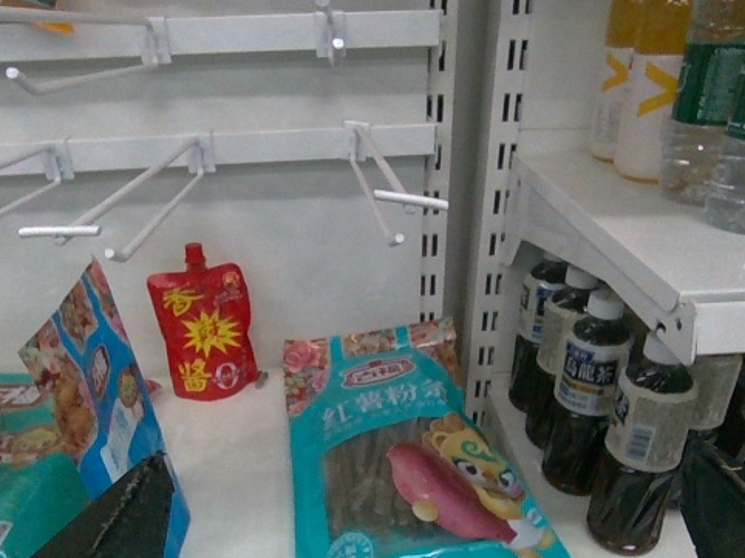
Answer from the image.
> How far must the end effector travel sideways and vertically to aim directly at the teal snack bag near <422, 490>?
That's 0.040m right and 0.285m down.
